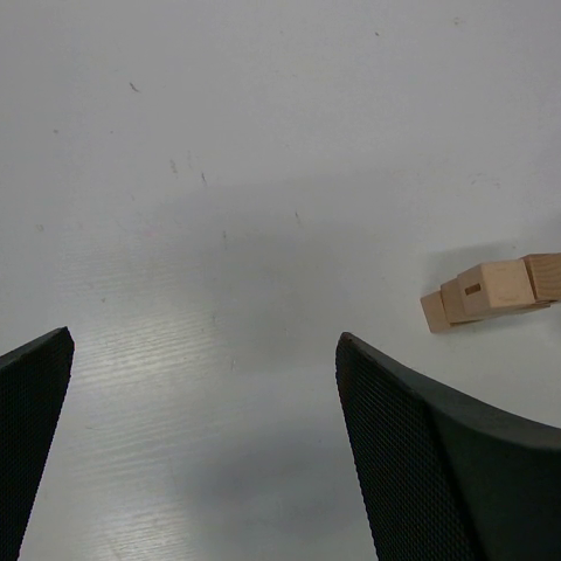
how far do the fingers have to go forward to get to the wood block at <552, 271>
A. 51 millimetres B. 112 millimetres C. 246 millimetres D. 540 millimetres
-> B.
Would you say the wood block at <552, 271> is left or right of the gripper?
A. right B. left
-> A.
